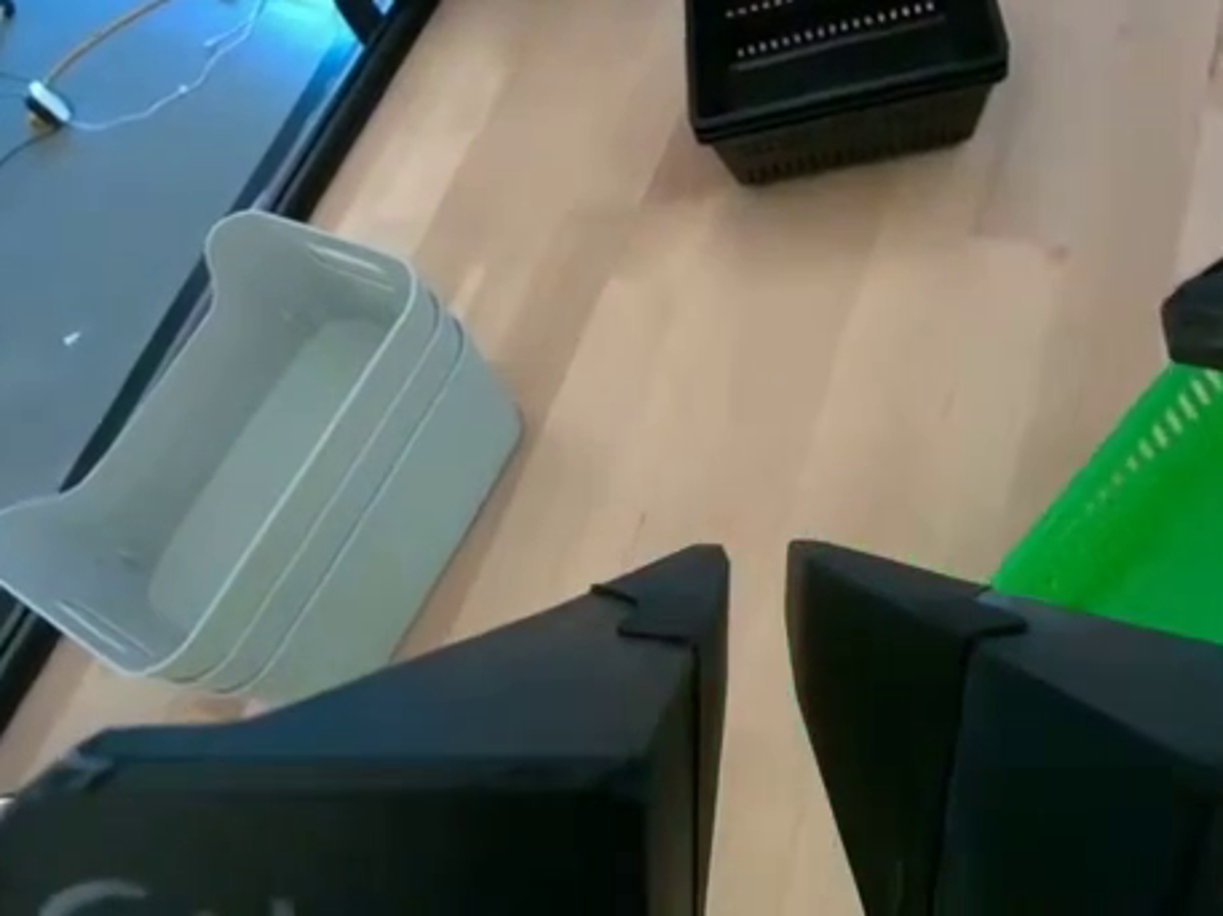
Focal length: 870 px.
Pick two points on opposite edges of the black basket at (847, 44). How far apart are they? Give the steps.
Actual span ~ 16.3 cm
Edges: (692, 87), (1001, 22)
Span in pixels = sqrt((1001 - 692)**2 + (87 - 22)**2) = 316 px
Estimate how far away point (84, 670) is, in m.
0.472
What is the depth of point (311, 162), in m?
0.589
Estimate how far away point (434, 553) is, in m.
0.430
